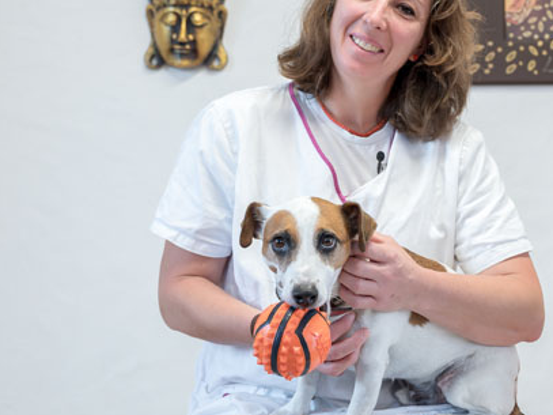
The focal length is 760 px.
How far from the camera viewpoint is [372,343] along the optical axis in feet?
3.63

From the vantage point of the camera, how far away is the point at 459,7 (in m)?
1.37

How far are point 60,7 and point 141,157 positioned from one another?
0.45m

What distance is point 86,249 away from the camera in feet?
6.70

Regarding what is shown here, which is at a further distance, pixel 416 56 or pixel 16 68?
pixel 16 68

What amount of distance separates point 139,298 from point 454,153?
39.6 inches

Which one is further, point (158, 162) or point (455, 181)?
point (158, 162)

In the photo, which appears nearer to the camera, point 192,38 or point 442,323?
point 442,323

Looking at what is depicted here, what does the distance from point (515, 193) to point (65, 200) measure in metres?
1.18

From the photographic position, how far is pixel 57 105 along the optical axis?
6.71ft

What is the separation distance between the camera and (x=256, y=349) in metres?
0.95

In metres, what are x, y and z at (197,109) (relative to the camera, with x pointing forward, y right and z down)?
(2.02, -0.21, -0.26)

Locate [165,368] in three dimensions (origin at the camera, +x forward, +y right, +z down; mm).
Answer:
(2021, -288, 417)

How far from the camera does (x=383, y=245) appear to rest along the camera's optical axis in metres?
1.09

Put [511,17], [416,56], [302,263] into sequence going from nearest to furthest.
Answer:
[302,263] < [416,56] < [511,17]

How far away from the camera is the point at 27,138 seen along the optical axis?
6.74 ft

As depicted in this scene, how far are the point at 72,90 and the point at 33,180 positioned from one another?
0.84 ft

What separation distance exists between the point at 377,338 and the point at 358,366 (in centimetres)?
5

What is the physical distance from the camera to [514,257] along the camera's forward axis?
4.34 feet

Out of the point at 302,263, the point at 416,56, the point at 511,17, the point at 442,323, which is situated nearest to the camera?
the point at 302,263

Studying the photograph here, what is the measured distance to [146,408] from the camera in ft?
6.64

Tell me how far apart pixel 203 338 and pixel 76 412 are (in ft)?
2.94

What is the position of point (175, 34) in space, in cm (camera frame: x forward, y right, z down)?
(196, -26, -44)
